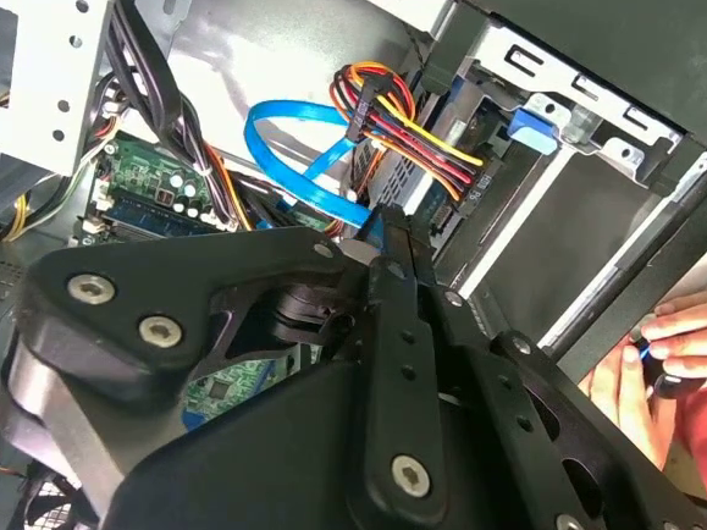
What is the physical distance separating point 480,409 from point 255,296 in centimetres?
4.8

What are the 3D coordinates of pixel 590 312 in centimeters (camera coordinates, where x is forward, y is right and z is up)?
(19.7, 9.8, -1.9)

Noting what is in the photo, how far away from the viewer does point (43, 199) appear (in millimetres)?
318

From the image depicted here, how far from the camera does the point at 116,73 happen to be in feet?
0.65

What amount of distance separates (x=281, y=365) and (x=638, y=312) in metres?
0.25

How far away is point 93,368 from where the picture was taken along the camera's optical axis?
67mm

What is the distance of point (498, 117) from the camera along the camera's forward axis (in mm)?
172

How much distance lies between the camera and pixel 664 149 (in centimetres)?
16.4

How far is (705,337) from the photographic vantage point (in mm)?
377

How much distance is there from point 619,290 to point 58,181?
331 mm

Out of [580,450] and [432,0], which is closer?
[580,450]

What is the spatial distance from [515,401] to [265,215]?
21.2 cm

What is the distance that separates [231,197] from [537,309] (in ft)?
0.56

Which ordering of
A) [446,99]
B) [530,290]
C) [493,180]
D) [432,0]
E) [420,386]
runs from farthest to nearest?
[530,290] → [446,99] → [493,180] → [432,0] → [420,386]

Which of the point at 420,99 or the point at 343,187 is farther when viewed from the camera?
the point at 343,187

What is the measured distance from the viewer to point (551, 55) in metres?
0.14

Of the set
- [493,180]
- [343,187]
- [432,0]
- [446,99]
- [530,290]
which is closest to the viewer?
[432,0]

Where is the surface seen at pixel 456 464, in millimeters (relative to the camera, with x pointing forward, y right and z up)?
(76, 16, -32)

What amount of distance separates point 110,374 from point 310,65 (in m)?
0.27

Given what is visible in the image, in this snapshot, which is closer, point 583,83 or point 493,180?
point 583,83

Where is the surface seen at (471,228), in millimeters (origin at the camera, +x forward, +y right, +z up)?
(193, 47, 14)

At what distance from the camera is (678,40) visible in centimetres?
13.9

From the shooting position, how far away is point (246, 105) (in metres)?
0.31
